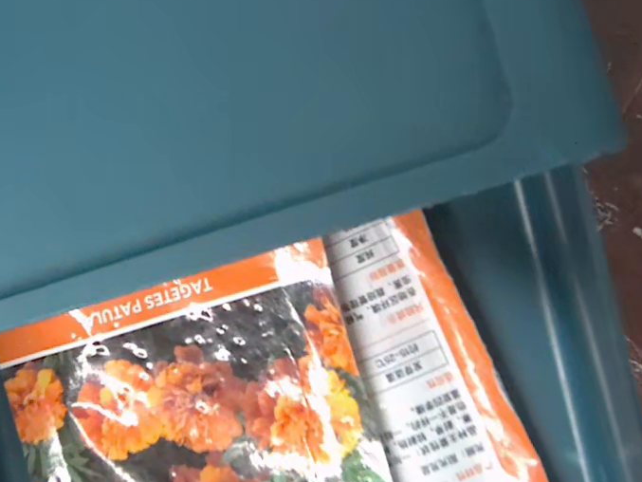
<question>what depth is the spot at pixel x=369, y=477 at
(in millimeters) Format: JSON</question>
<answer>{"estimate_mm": 177}</answer>
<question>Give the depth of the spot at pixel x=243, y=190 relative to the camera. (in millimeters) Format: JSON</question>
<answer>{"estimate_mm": 118}</answer>
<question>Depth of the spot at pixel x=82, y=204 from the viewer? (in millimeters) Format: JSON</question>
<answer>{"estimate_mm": 124}</answer>
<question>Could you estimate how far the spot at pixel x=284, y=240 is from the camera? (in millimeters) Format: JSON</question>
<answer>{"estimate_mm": 113}</answer>
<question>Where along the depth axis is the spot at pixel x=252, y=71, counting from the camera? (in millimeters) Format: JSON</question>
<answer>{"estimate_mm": 117}</answer>
